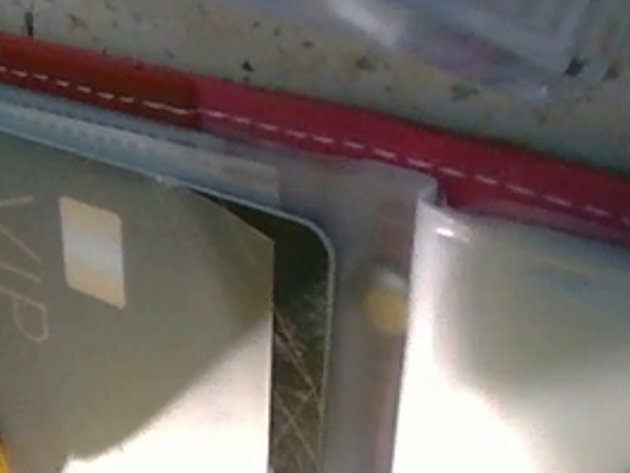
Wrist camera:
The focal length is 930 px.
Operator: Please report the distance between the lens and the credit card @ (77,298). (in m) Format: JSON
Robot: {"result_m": 0.100}
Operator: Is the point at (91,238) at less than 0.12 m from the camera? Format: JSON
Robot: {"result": true}
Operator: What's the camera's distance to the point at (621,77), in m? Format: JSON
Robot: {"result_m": 0.069}
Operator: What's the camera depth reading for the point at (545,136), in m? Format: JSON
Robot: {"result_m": 0.074}
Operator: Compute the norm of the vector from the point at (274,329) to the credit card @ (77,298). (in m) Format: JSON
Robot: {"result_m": 0.025}
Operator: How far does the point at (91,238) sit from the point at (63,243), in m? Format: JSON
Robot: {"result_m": 0.005}
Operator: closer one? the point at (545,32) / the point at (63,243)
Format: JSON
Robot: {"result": "point at (545,32)"}
